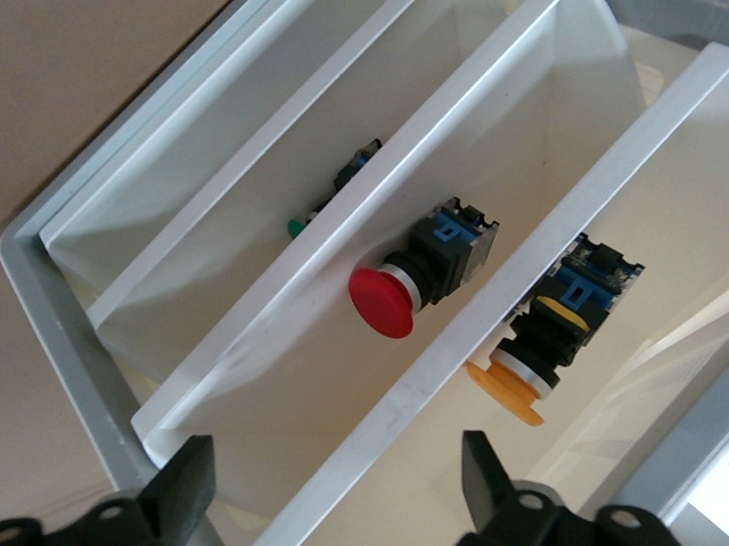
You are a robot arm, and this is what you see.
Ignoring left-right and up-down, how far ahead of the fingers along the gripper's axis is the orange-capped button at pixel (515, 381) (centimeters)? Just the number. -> 2.4
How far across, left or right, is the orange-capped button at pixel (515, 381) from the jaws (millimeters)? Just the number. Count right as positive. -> 73
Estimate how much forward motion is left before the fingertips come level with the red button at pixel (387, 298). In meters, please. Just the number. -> 0.042
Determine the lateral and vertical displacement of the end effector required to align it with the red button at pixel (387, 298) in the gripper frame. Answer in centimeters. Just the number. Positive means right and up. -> (1.9, 4.9)
